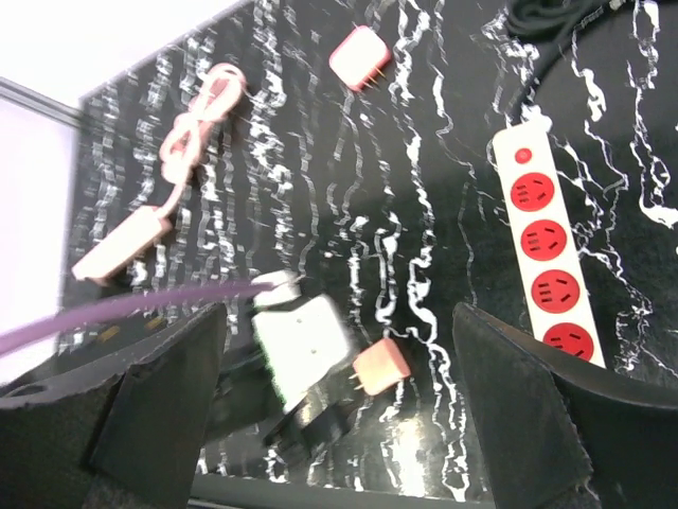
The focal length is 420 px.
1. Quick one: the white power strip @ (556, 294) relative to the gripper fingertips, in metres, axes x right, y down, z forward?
(0.178, 0.010, 0.191)
